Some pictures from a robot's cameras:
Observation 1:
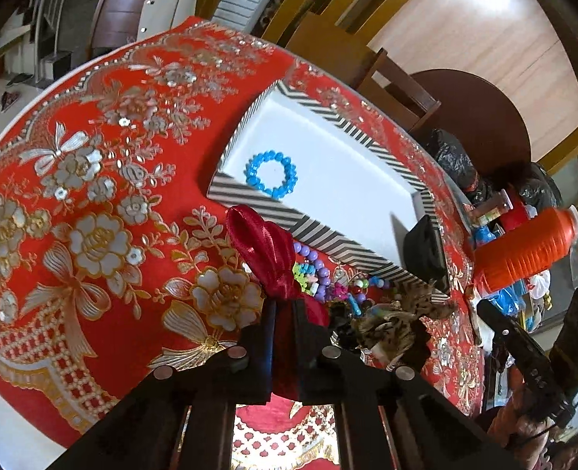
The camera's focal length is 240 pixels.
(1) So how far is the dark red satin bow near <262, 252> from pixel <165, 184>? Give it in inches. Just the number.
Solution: 4.8
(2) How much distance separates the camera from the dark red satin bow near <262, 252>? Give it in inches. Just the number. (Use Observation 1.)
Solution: 4.7
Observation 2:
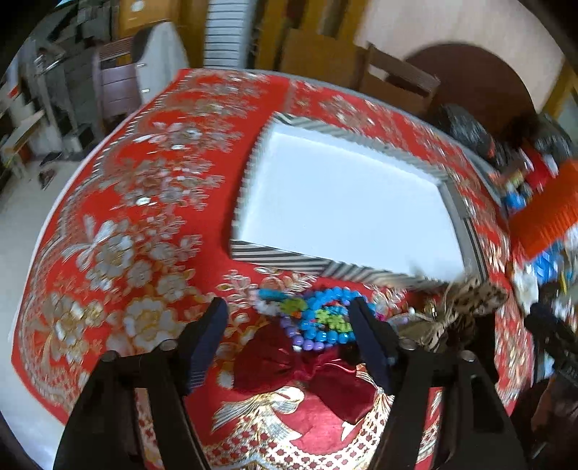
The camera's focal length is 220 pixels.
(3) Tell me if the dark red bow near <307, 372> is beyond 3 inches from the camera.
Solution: Yes.
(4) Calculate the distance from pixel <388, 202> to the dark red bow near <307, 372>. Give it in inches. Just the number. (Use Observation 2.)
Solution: 9.5
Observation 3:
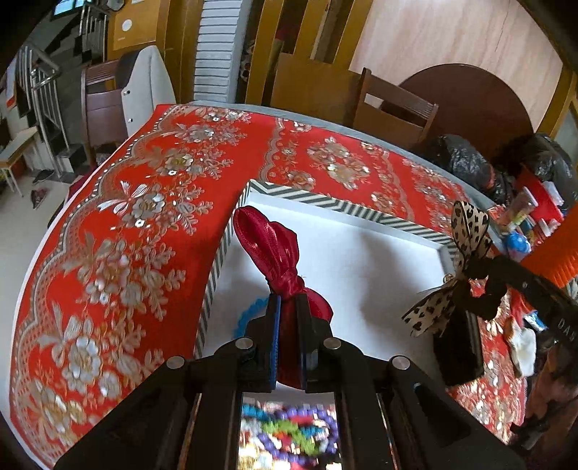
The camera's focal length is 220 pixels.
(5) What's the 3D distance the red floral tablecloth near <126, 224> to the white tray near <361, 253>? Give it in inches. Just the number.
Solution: 11.9
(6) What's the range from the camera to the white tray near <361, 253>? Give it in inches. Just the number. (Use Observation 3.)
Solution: 10.8
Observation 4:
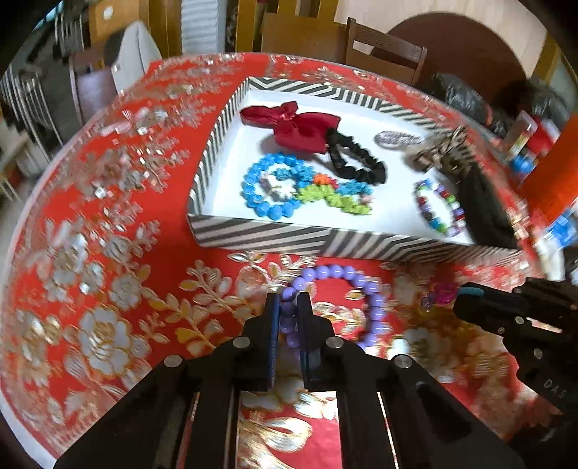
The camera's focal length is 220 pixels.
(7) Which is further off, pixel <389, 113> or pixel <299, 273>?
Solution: pixel <389, 113>
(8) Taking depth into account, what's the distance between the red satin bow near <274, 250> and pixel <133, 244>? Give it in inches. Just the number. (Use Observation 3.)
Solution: 7.6
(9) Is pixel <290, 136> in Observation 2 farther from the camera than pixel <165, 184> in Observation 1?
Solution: Yes.
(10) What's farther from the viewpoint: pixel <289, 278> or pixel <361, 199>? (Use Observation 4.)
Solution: pixel <361, 199>
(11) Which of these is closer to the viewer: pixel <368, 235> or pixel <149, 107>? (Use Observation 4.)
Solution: pixel <368, 235>
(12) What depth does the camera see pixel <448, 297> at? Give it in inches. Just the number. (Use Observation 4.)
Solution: 5.8
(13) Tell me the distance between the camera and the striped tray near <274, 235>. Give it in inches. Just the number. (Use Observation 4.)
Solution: 4.8
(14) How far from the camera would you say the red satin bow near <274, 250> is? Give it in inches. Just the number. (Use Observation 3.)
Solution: 4.9
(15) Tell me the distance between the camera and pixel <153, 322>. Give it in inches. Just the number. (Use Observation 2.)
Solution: 6.1
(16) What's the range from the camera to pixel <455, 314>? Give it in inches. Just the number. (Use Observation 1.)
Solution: 13.0
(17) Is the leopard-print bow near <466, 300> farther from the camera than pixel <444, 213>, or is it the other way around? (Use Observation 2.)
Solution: pixel <444, 213>
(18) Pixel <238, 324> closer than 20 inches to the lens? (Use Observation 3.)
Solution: Yes.
